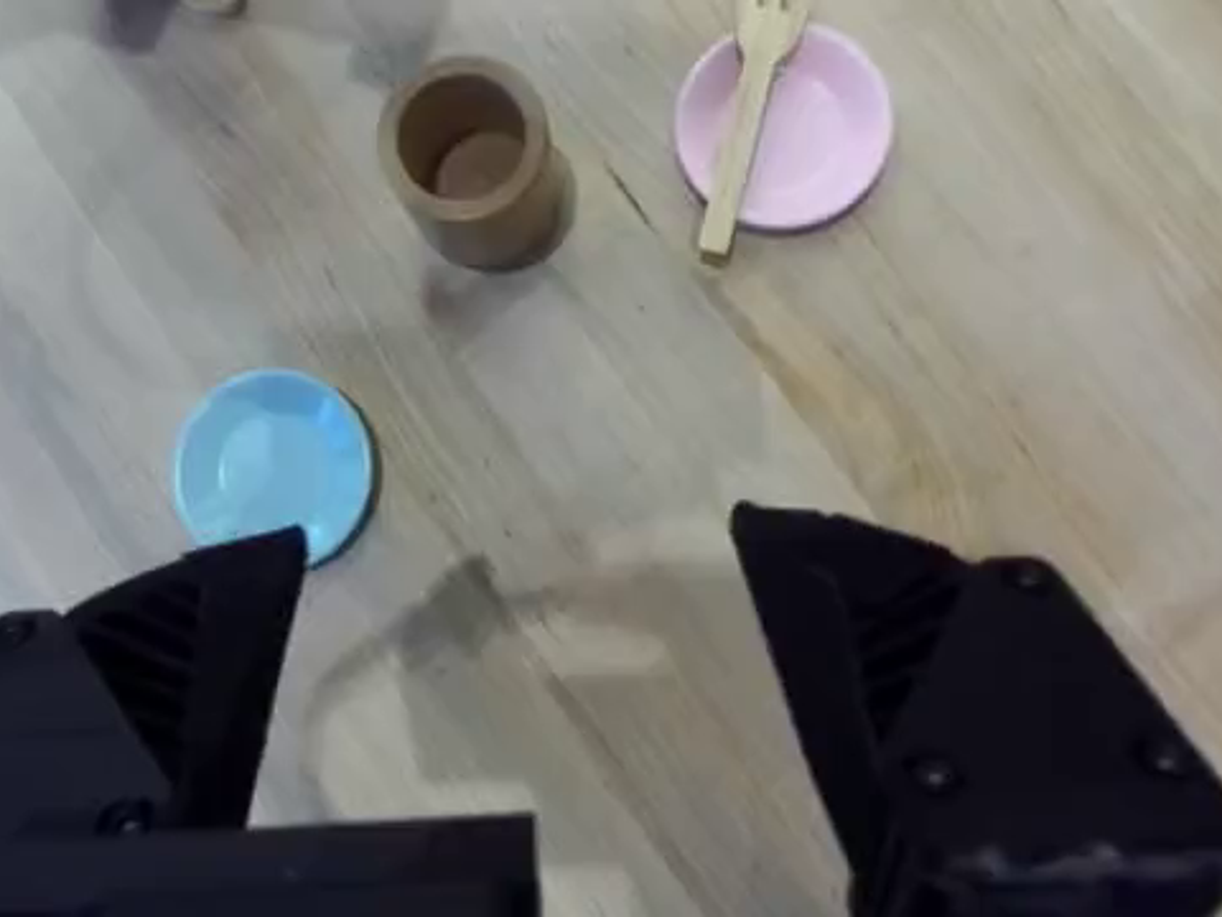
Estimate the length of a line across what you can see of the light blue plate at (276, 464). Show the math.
True size ~ 8.2 cm
Opposite edges: (177, 445), (378, 482)
Size in the image = sqrt((378 - 177)**2 + (482 - 445)**2) = 204 px
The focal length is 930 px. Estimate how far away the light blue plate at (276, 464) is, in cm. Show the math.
Distance = focal length * true size / size in the image = 930 * 8.2 / 204 = 37.4 cm
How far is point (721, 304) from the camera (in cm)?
35.3
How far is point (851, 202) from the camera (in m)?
0.341
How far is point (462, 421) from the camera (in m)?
0.361
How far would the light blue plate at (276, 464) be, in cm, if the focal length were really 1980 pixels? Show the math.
Distance = focal length * true size / size in the image = 1980 * 8.2 / 204 = 79.6 cm
